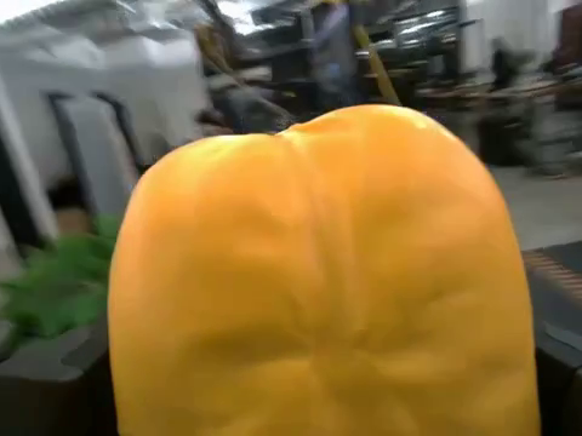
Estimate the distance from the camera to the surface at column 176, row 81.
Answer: about 5.18 m
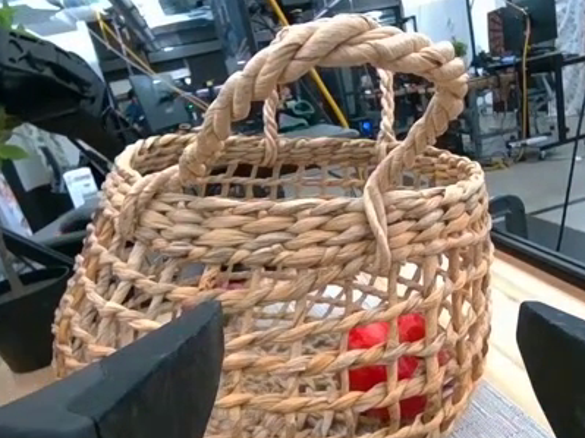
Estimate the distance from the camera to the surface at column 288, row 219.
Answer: about 0.18 m
